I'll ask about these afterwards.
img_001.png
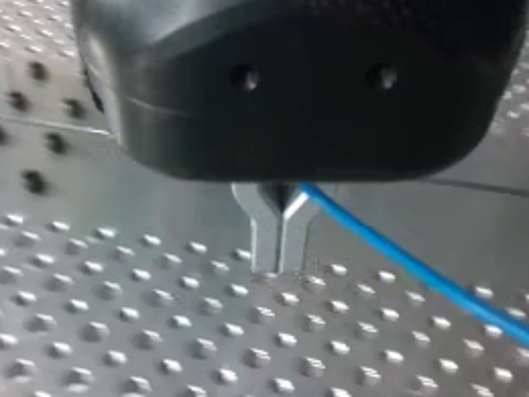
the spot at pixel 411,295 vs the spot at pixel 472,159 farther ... The spot at pixel 472,159
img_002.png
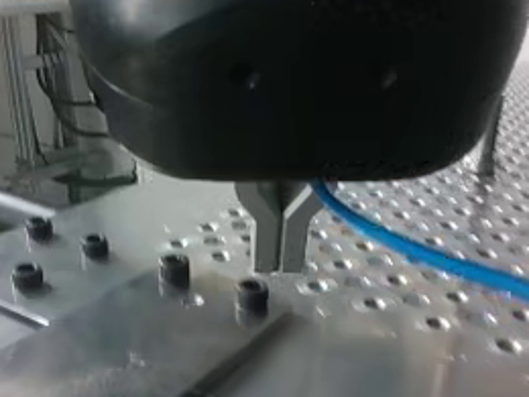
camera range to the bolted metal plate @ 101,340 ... 0.164 m
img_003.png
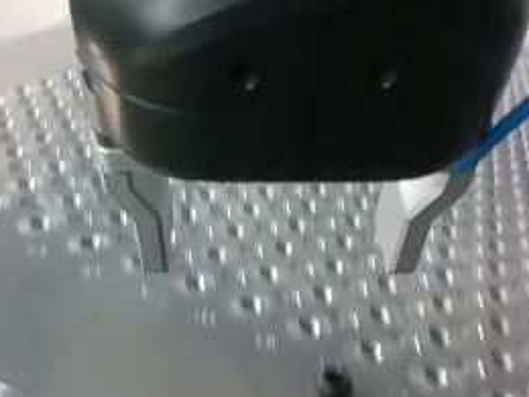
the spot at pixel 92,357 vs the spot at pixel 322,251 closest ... The spot at pixel 92,357
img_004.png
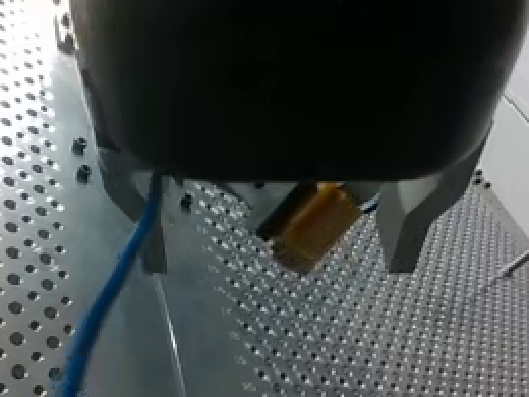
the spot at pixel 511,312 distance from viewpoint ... 0.755 m
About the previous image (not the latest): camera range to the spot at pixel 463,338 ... 0.207 m
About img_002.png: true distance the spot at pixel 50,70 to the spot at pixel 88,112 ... 0.191 m
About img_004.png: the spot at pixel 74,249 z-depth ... 0.396 m
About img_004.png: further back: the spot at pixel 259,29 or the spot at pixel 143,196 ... The spot at pixel 143,196
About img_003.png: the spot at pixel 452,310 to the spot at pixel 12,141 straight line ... 0.192 m
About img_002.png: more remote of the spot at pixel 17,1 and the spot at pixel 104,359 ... The spot at pixel 17,1
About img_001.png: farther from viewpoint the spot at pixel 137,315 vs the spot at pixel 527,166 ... The spot at pixel 527,166
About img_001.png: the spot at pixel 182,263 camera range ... 0.254 m
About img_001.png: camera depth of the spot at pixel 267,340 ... 0.230 m
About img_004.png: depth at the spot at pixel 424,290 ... 0.660 m
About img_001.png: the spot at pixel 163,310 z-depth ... 0.235 m
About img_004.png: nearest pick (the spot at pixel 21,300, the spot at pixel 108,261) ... The spot at pixel 21,300
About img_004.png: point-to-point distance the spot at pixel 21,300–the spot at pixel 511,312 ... 0.604 m
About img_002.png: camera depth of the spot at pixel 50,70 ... 1.944 m
